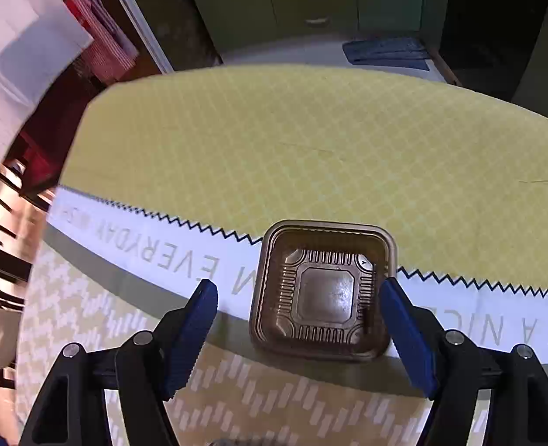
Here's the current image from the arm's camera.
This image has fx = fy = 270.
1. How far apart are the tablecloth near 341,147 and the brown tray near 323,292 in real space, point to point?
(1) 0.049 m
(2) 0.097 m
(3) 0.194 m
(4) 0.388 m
2
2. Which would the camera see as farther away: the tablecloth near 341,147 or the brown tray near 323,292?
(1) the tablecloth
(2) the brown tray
1
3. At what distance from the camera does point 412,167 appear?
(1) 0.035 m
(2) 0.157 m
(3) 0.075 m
2
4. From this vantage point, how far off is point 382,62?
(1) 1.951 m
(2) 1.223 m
2
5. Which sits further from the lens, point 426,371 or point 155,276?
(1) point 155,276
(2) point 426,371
1
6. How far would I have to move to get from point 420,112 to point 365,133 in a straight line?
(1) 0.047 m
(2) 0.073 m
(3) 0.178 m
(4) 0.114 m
1
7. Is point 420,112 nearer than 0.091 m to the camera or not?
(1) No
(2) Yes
1
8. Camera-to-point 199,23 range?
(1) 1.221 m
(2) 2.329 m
1
